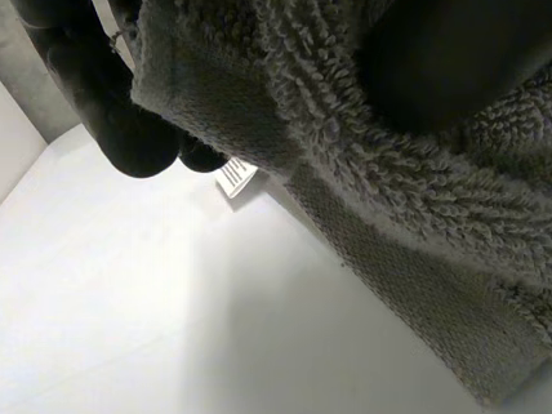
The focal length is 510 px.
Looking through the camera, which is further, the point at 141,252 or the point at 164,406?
the point at 141,252

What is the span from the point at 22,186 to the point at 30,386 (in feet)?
1.253

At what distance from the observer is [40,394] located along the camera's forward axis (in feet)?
0.726

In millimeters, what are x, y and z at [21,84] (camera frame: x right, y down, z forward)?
(-338, -163, 668)

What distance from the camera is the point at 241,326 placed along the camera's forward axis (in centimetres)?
18.9

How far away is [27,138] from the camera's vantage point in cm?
65.1

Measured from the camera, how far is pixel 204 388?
0.174 metres

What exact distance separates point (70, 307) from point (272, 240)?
122 millimetres

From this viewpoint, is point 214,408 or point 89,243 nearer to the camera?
point 214,408

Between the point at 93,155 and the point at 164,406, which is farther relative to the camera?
the point at 93,155

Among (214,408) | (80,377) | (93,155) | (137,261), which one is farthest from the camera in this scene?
(93,155)

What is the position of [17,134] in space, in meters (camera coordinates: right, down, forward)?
(-0.323, -0.091, 0.633)

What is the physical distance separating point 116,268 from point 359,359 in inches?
6.66

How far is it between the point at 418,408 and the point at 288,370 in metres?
0.044

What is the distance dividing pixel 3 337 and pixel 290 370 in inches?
7.75

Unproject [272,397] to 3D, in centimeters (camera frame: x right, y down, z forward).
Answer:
(-0.1, 5.8, 15.7)

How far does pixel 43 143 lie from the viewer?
2.226ft

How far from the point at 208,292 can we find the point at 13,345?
0.125 metres

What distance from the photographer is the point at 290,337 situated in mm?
173

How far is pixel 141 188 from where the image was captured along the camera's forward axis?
0.364m

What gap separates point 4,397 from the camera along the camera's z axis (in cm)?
23.3

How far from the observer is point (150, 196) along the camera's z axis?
1.118ft

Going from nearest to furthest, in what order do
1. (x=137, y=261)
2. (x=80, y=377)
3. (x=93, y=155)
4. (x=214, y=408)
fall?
(x=214, y=408) < (x=80, y=377) < (x=137, y=261) < (x=93, y=155)
